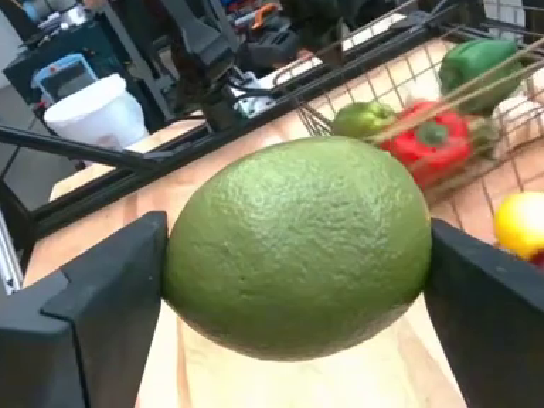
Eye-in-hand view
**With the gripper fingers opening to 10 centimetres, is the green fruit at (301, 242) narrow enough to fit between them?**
yes

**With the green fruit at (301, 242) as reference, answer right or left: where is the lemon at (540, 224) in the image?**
right

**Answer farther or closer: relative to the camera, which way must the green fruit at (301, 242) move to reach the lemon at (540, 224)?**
farther

